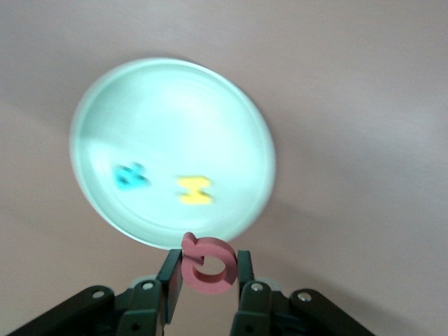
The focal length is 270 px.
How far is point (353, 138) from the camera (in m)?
0.277
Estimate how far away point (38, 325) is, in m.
0.091
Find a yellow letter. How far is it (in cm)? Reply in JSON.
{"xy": [194, 190], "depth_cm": 29.5}
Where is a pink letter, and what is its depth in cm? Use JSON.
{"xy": [204, 285], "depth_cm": 15.0}
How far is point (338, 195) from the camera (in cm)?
30.1
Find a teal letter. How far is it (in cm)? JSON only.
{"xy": [130, 177], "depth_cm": 29.4}
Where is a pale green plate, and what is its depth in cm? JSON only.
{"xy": [168, 112], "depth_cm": 27.4}
